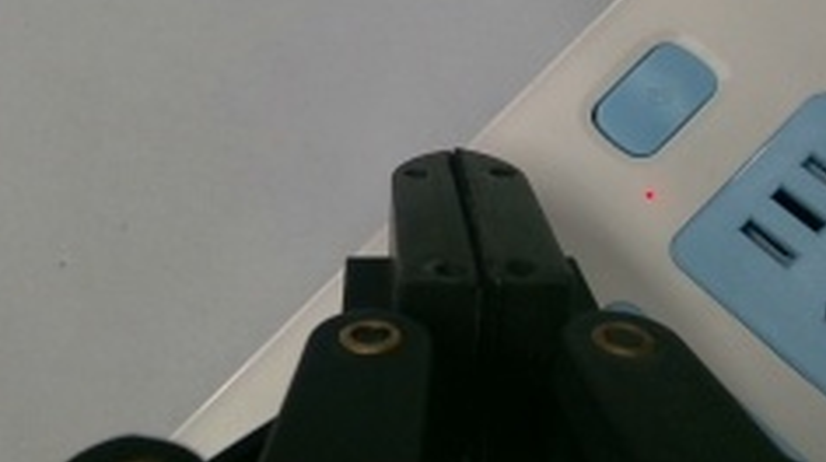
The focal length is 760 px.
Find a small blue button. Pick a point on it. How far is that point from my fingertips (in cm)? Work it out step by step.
Where the fingertips would meet: at (433, 201), depth ≈ 11.2 cm
Small blue button: at (659, 96), depth ≈ 11.2 cm
Ahead = object depth − fingertip depth = 11.2 − 11.2 = 0.0 cm
Right of the fingertips ≈ 3.3 cm
Down from the fingertips ≈ -1.6 cm
Distance = √(ahead² + right² + down²) = √(0.0² + 3.3² + (-1.6)²) = 3.7 cm
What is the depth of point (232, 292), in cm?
14.8
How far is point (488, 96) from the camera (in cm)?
14.8
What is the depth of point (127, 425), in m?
0.144
